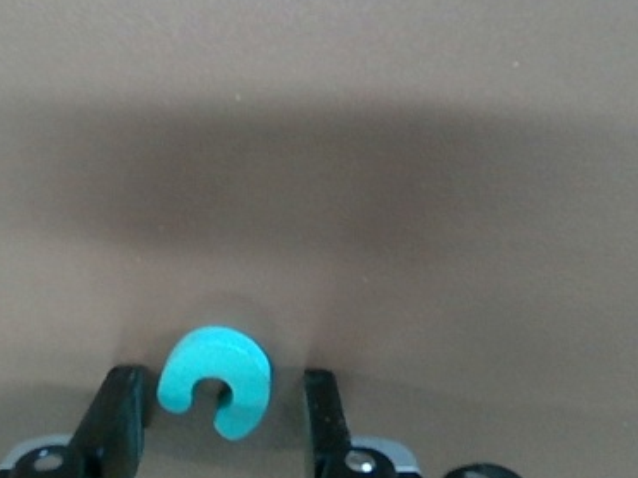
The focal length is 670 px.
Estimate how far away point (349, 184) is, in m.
0.14
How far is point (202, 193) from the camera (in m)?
0.15
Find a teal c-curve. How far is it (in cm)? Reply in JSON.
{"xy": [214, 370], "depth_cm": 14.9}
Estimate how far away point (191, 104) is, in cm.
14.2
